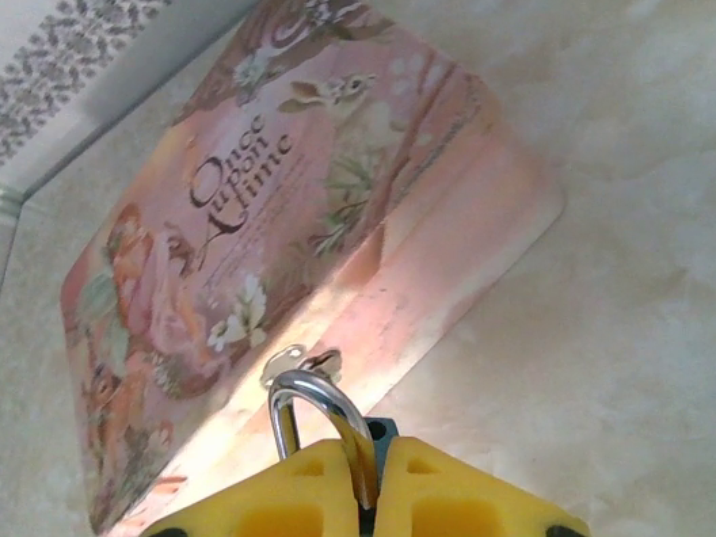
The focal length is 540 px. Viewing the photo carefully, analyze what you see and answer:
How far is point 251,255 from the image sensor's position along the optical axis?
0.221m

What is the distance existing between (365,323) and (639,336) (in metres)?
0.102

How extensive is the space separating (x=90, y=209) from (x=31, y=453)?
0.823 ft

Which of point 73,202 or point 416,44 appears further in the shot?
point 73,202

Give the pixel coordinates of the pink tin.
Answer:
(313,182)

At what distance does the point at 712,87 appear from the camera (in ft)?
0.686

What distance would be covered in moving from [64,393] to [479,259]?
0.420m

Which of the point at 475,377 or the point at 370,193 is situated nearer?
the point at 370,193

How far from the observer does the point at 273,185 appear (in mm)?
226

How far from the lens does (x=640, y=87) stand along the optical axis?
22.7 centimetres

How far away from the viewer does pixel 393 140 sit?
18.7cm

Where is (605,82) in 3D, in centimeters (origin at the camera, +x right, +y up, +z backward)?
(11.1, 8.4, -23.9)

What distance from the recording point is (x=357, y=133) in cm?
20.1

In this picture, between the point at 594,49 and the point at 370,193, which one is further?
the point at 594,49

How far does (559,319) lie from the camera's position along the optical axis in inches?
8.59

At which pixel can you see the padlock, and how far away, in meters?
[282, 427], 0.107 meters

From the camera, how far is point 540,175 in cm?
21.2

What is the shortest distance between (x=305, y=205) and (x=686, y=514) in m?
0.168

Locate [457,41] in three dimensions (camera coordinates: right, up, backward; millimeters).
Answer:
(57, 130, -304)
